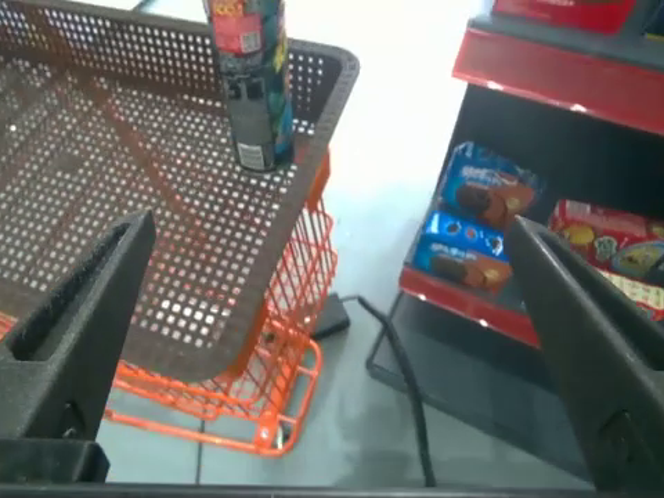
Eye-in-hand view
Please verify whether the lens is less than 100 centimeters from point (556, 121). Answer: Yes.
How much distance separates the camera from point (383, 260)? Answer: The depth is 118.1 centimeters.
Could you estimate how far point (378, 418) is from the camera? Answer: Looks like 98.5 centimeters.
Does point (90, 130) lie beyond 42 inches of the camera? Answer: No.
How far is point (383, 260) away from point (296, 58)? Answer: Best guess: 77.7 centimeters.
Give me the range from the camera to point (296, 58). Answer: 45.5 centimeters, roughly.
